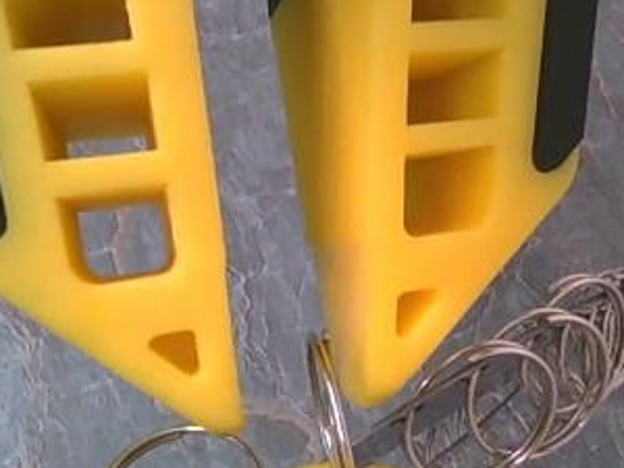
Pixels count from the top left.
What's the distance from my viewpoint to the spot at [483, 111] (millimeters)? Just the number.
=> 91
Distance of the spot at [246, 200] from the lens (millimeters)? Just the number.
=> 291
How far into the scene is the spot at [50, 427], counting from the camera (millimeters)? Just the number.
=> 246
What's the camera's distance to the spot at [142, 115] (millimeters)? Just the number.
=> 86
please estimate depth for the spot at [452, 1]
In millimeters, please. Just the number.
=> 94
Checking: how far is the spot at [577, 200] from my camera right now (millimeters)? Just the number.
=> 302
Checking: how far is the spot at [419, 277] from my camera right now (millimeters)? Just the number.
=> 92
